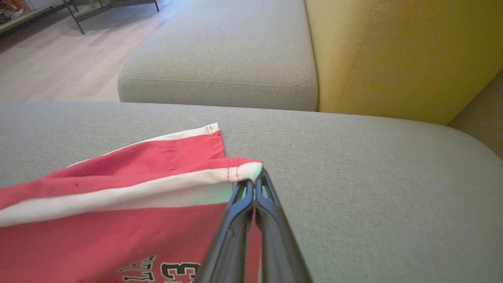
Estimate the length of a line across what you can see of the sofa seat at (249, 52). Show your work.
Real size ≈ 50.7 cm
Edges: (139, 47), (312, 55)
Apparent size = √((312 − 139)² + (55 − 47)²) = 173 px
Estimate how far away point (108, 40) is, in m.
1.490
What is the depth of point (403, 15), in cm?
30.3
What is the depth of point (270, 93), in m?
0.485
